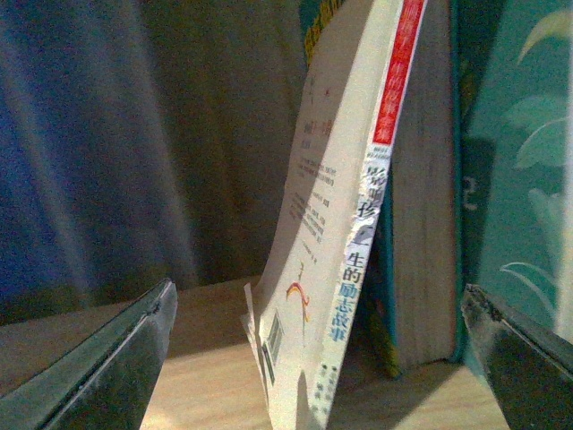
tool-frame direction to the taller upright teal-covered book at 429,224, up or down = down
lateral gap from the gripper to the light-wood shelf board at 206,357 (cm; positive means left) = +7.5
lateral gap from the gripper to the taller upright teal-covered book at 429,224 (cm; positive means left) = -7.4
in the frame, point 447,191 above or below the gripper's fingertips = above
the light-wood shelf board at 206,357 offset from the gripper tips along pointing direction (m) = 0.121
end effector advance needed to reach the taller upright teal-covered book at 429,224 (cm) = 9.9
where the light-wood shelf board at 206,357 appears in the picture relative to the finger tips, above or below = below
